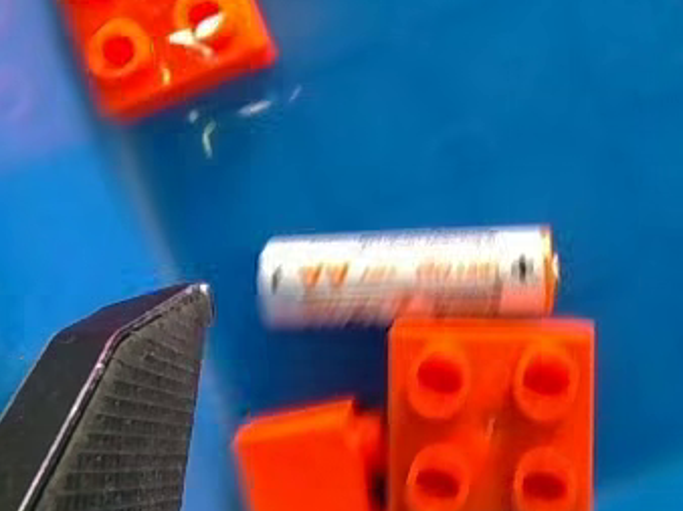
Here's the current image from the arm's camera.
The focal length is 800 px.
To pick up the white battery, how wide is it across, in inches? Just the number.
0.5
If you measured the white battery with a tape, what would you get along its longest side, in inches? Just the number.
1.9
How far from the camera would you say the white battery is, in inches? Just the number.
4.9
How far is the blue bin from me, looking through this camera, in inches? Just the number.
5.6
